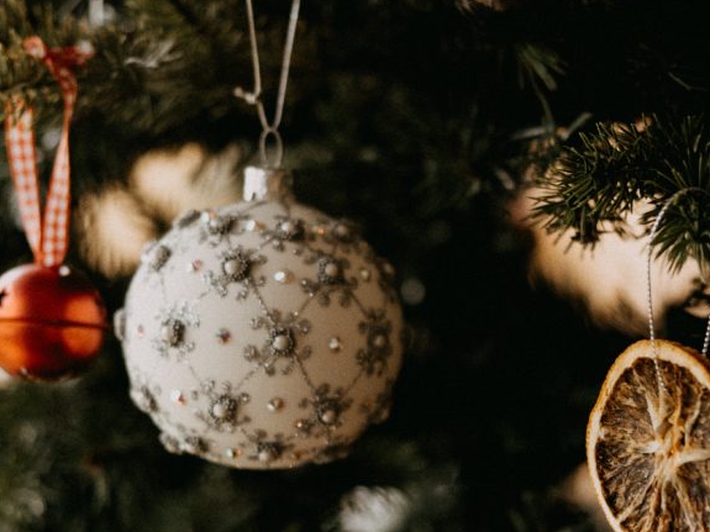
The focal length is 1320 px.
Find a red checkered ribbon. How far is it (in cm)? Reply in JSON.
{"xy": [25, 156], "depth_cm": 43.2}
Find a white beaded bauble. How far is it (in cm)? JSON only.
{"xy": [262, 332], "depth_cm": 38.4}
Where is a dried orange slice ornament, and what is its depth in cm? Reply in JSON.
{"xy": [669, 454], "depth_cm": 36.1}
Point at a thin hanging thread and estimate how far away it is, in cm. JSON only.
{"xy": [256, 64], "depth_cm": 39.7}
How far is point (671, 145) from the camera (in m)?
0.354
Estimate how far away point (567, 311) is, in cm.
50.9
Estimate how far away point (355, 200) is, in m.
0.514
